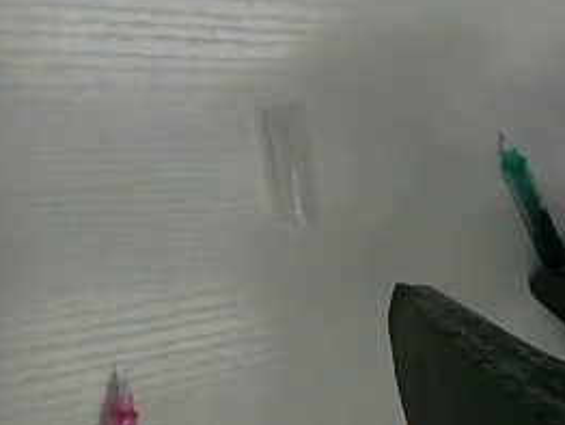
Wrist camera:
Check whether the distance from the camera to pixel x=473, y=24 is below 0.2m. Yes or no?
no
Pixel x=111, y=249 is less than 0.37m from camera, true? Yes or no?
yes
Give me the range from the camera to pixel x=283, y=408.
0.305m
